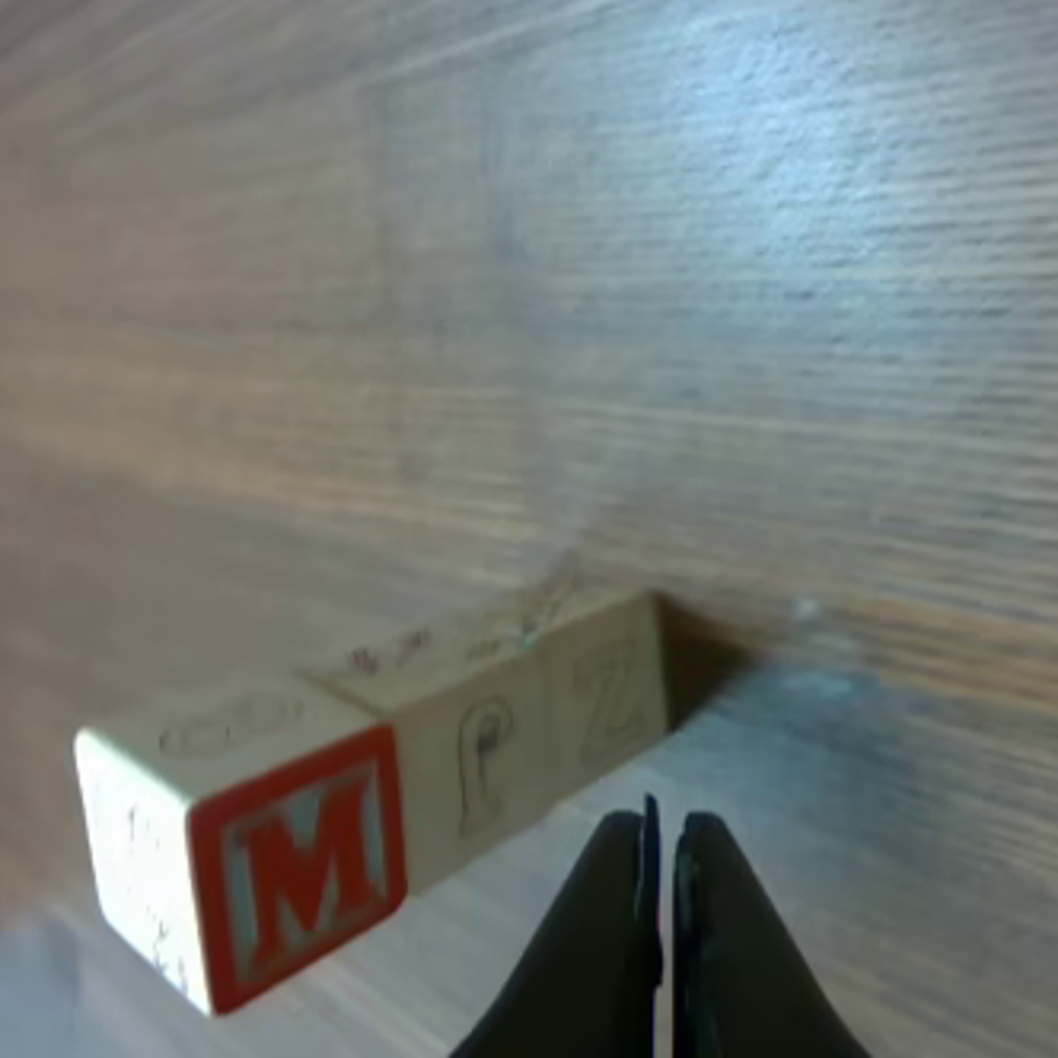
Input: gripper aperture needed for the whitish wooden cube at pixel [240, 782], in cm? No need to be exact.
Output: 4 cm
